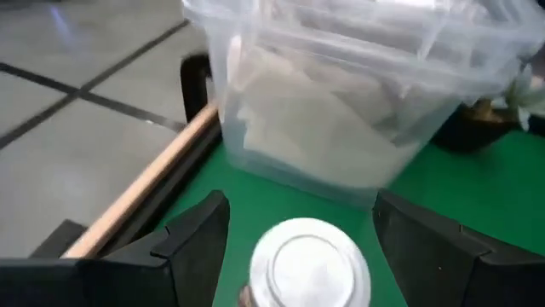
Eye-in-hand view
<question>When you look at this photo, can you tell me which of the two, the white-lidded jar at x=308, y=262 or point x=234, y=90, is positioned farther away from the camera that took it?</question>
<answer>point x=234, y=90</answer>
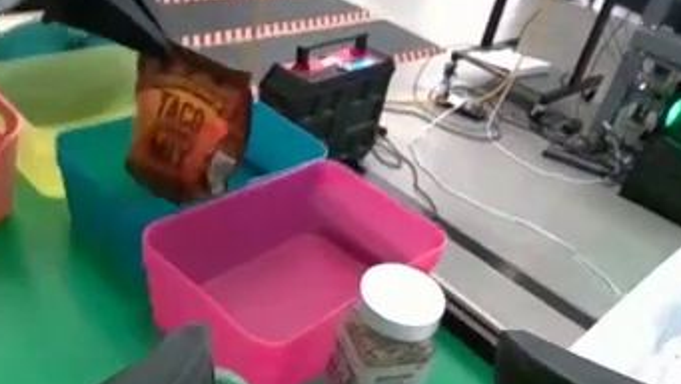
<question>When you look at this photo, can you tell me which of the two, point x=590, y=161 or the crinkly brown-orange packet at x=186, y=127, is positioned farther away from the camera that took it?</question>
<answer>point x=590, y=161</answer>
